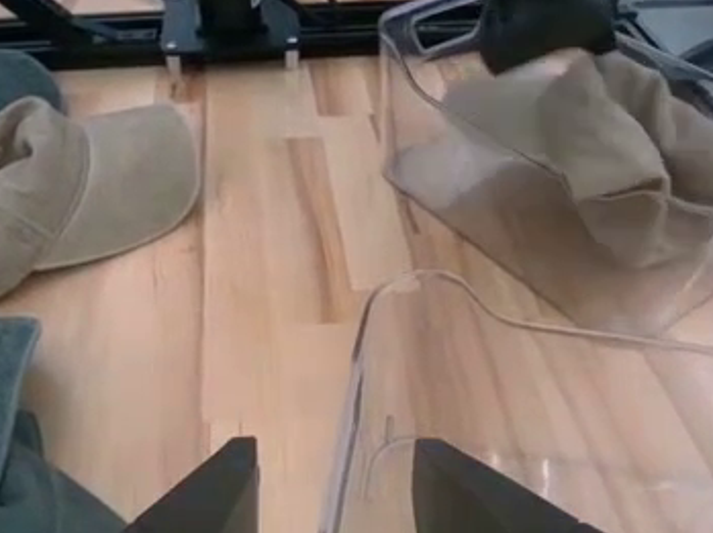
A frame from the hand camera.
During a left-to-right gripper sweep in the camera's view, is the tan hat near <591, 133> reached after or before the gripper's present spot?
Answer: after
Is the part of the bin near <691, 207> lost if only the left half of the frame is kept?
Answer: yes
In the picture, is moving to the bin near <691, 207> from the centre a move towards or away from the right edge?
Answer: towards
